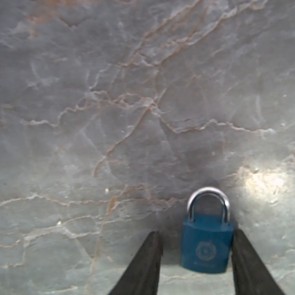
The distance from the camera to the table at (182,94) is 7.9 cm.
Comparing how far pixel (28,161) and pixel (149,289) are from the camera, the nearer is pixel (149,289).
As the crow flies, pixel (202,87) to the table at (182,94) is 0.9 cm.
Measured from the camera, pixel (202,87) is 7.6 cm away.
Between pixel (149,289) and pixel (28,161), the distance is 8.2 cm.
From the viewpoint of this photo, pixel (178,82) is 7.8 cm away.
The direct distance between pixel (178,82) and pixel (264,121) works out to 4.3 cm.
